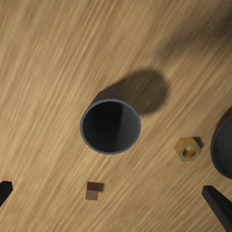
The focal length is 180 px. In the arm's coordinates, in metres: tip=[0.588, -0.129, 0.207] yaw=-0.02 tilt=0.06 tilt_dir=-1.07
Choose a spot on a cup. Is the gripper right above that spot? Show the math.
Cup: at (110, 123)
Spot straight below the gripper: (106, 94)
Gap right in the image ≈ 0.007 m
Gap up in the image ≈ -0.041 m
Image right, in the arm's axes = (cos(yaw), sin(yaw)) = (cos(-0.02), sin(-0.02)) = (1.000, -0.020)
Image up, in the arm's axes = (-sin(yaw), cos(yaw)) = (0.020, 1.000)
Move = gap right × image right + gap up × image up = 0.007 × (1.000, -0.020) + (-0.041) × (0.020, 1.000) = (0.006, -0.041) m
Goal = tip + move = (0.588, -0.129) + (0.006, -0.041) = (0.594, -0.170) m
Length of the move = √(0.006² + (-0.041)²) = 0.041 m
Lined up (within 0.02 m)? 0.041 ≥ 0.02, so no
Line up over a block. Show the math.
Block: at (92, 191)
Spot straight below the gripper: (106, 94)
Gap right in the image ≈ -0.024 m
Gap up in the image ≈ -0.184 m
Image right, in the arm's axes = (cos(yaw), sin(yaw)) = (cos(-0.02), sin(-0.02)) = (1.000, -0.020)
Image up, in the arm's axes = (-sin(yaw), cos(yaw)) = (0.020, 1.000)
Move = gap right × image right + gap up × image up = -0.024 × (1.000, -0.020) + (-0.184) × (0.020, 1.000) = (-0.028, -0.184) m
Goal = tip + move = (0.588, -0.129) + (-0.028, -0.184) = (0.560, -0.313) m
Length of the move = √((-0.028)² + (-0.184)²) = 0.186 m
Lined up already (within 0.02 m)? 0.186 ≥ 0.02, so no
